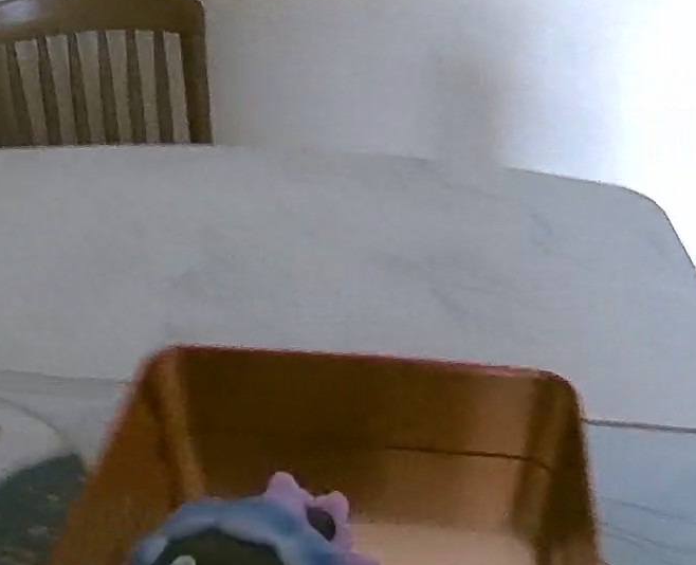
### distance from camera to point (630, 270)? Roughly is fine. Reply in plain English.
The distance from the camera to point (630, 270) is 19 in.

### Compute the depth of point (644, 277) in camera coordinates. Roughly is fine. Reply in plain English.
The camera sees point (644, 277) at a depth of 19 in.

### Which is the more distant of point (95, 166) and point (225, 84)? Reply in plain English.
Of point (95, 166) and point (225, 84), the more distant from the viewpoint is point (225, 84).

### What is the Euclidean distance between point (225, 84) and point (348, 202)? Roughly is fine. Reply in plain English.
A string stretched from point (225, 84) to point (348, 202) would measure 31 in.

